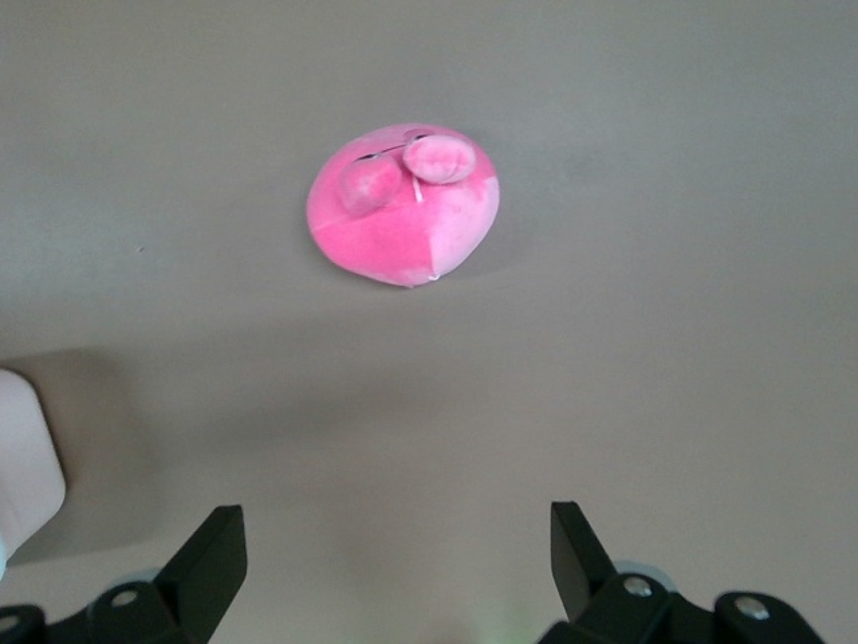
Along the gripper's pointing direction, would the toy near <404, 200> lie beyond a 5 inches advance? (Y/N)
Y.
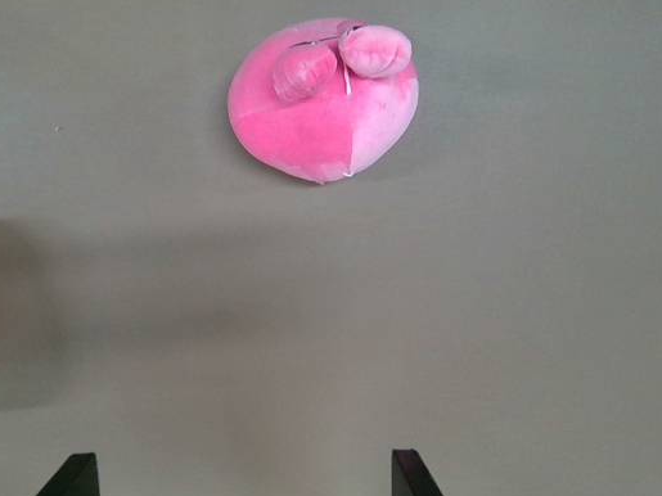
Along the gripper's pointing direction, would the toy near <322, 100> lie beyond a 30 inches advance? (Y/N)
N.
